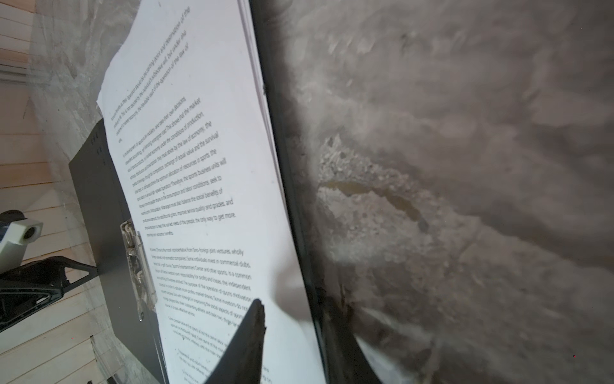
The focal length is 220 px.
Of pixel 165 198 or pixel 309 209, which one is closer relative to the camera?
pixel 309 209

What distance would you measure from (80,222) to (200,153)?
49.2 centimetres

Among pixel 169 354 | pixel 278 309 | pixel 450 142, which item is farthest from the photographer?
pixel 169 354

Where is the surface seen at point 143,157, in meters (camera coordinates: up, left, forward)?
(0.023, 0.119, 0.171)

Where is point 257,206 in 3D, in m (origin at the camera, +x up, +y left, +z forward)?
(-0.008, 0.017, 0.102)

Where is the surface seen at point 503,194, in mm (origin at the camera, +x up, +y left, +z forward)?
(-2, -56, 56)

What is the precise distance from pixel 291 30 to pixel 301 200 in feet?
0.21

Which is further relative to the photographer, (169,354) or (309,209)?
(169,354)

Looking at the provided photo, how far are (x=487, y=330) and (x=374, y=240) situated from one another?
3.8cm

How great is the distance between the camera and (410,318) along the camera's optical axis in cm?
7.6

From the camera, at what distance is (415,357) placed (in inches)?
3.05

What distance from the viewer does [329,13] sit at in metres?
0.07

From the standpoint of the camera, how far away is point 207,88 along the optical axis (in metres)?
0.10

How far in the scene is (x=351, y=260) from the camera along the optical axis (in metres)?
0.09

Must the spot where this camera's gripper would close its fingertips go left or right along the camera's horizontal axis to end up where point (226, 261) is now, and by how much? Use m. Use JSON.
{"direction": "left", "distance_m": 0.037}

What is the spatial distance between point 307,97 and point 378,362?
4.08 inches

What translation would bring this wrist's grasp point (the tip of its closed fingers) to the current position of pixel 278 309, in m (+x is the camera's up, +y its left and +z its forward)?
(-0.008, 0.006, 0.016)

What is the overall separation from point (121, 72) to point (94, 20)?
7.9 cm

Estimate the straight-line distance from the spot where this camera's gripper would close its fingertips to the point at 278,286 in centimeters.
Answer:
1.4

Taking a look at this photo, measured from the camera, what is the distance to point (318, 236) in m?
0.09

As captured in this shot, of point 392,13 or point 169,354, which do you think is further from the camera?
point 169,354

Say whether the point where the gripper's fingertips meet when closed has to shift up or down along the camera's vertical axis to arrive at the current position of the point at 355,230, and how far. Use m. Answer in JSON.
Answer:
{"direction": "up", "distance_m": 0.035}

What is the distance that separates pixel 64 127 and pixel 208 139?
42.9cm

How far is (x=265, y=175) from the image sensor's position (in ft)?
0.32

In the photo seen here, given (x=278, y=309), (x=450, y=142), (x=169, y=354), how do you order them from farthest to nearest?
(x=169, y=354) → (x=278, y=309) → (x=450, y=142)

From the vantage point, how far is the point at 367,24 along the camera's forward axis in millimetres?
68

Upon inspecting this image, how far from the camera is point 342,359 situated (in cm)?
6.4
